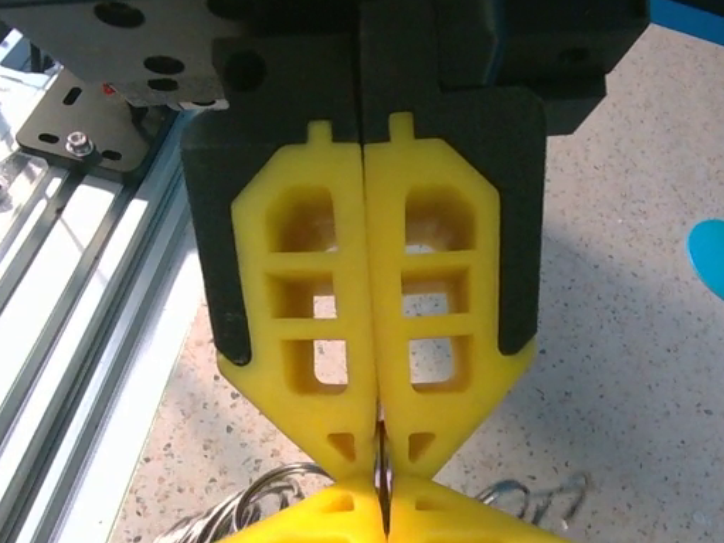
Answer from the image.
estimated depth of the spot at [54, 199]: 30.7 centimetres
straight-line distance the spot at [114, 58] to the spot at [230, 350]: 5.0 centimetres
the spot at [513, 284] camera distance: 8.5 centimetres
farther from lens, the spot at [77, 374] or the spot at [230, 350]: the spot at [77, 374]
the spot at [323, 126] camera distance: 8.2 centimetres
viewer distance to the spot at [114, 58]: 9.2 centimetres
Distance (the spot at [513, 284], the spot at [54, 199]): 29.5 centimetres
